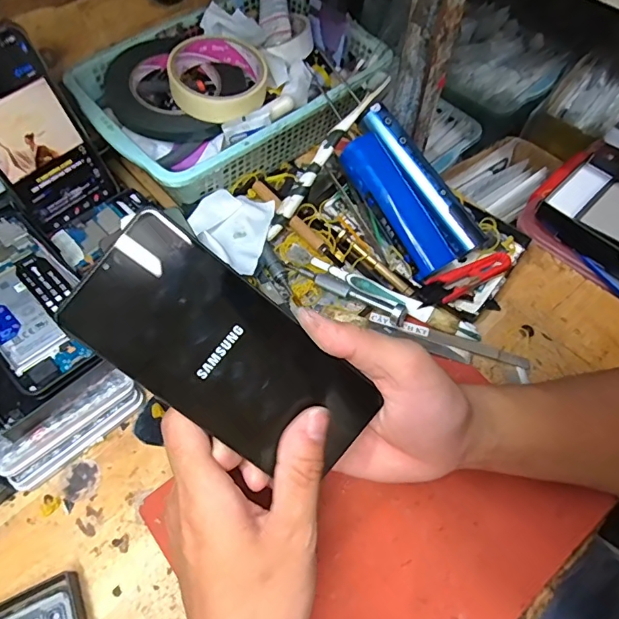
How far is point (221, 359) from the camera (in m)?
0.238
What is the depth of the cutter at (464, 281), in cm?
39.8
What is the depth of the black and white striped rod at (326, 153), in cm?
41.3
